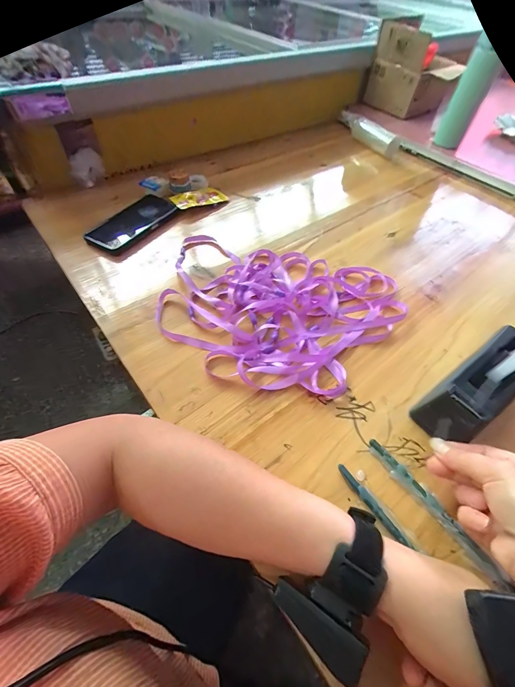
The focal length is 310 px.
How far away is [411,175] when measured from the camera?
73.8 centimetres

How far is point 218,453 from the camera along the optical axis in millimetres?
259

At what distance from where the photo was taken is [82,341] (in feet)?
4.29

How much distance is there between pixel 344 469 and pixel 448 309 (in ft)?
1.02

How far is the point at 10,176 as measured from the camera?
208.2 cm

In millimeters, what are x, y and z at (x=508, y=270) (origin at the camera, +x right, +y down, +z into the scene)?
(430, -126, 535)

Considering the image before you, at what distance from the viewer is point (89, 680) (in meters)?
0.20

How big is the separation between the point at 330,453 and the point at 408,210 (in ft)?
1.82

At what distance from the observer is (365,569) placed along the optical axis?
0.664 ft

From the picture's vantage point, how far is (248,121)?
3.168ft

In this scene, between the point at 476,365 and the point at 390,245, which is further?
the point at 390,245

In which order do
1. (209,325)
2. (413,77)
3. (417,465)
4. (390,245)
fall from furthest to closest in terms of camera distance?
(413,77), (390,245), (209,325), (417,465)

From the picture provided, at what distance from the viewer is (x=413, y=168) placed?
754mm

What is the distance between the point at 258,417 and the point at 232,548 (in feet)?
0.43

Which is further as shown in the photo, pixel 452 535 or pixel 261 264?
pixel 261 264

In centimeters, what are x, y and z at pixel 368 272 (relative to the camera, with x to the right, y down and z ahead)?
(17.7, -11.3, 49.5)

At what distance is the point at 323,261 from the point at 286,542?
16.03 inches

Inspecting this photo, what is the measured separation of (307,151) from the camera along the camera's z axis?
862 millimetres

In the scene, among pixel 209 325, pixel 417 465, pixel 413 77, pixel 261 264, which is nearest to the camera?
pixel 417 465

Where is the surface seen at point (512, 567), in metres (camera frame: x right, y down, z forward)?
(0.178, 0.157, 0.218)

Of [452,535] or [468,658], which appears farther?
[452,535]

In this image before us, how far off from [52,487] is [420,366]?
40.6 cm

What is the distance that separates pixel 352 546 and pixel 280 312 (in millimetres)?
292
